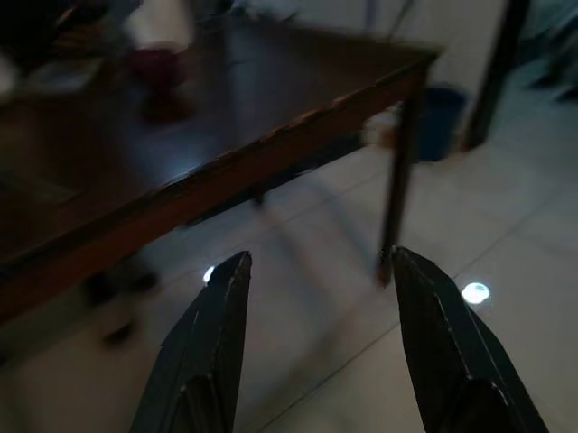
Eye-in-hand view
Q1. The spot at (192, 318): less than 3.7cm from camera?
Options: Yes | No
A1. No

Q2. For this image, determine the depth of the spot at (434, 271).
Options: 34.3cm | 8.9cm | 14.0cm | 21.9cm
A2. 8.9cm

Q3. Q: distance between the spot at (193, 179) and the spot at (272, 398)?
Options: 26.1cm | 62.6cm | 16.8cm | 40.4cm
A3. 62.6cm

